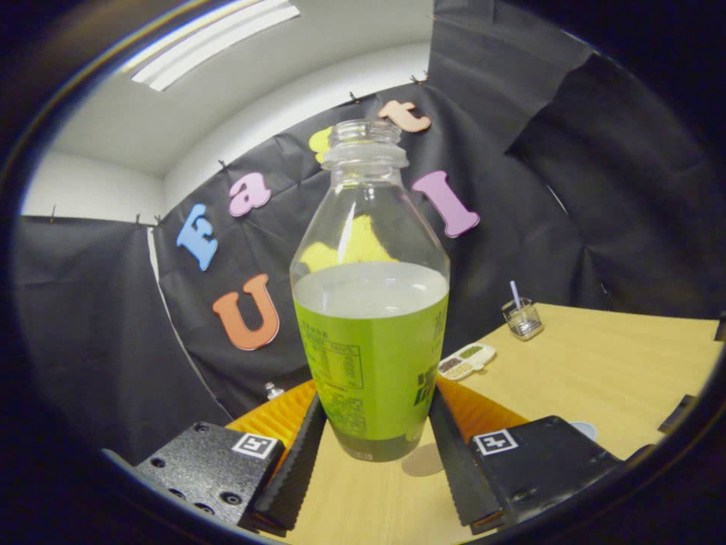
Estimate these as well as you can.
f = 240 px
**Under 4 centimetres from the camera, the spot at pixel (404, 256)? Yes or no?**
no

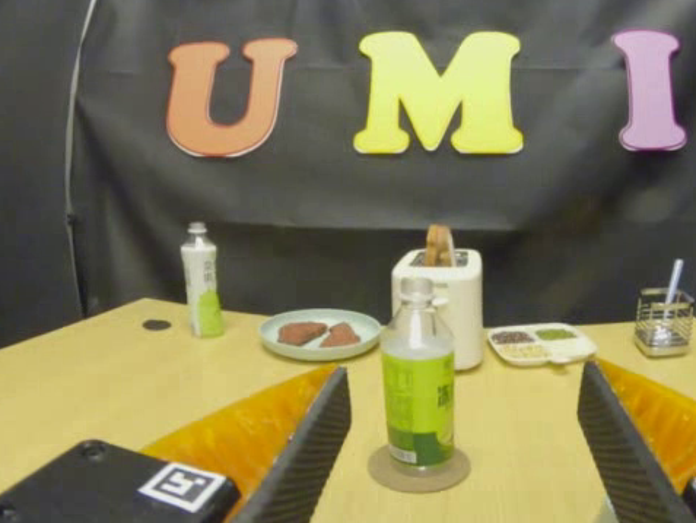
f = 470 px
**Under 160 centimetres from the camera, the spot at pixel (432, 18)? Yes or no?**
yes

